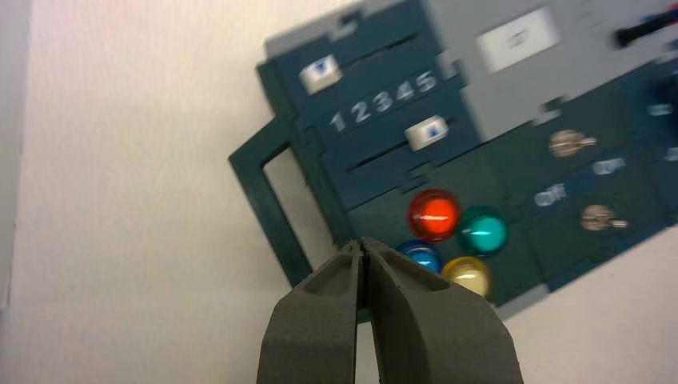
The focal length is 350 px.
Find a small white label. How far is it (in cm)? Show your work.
Position in the image: (514, 42)
Endpoints: (510, 21), (527, 58)
Apparent span = √((527 − 510)² + (58 − 21)²) = 41 px
Physical span ≈ 2.5 cm
Depth = focal length × physical span ÷ apparent span = 350 × 2.5 ÷ 41 = 21.3 cm
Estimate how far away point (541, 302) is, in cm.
32.2
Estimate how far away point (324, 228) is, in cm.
29.1
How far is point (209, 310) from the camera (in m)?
0.287
